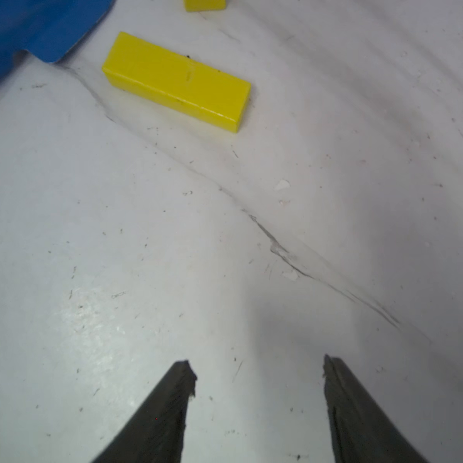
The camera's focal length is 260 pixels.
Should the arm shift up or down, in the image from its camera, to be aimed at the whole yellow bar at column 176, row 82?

Shift up.

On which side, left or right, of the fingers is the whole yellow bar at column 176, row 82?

Left, as far as I can tell.

